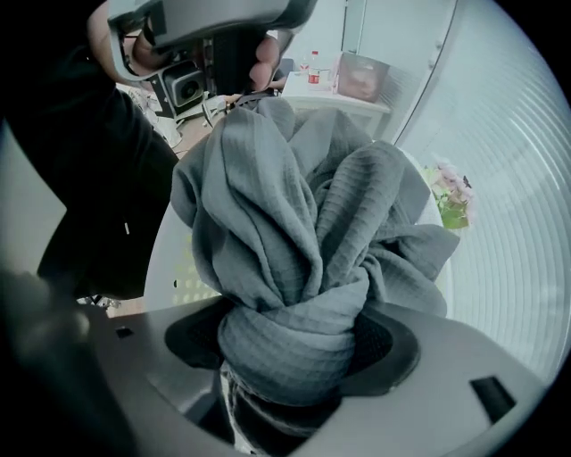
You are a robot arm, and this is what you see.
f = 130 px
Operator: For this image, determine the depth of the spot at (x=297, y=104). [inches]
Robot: 22.7 inches
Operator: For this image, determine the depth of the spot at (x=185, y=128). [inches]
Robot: 63.0 inches
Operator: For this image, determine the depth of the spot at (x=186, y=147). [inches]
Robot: 58.6 inches
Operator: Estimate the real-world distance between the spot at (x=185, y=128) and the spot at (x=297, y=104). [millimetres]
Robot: 2254 millimetres
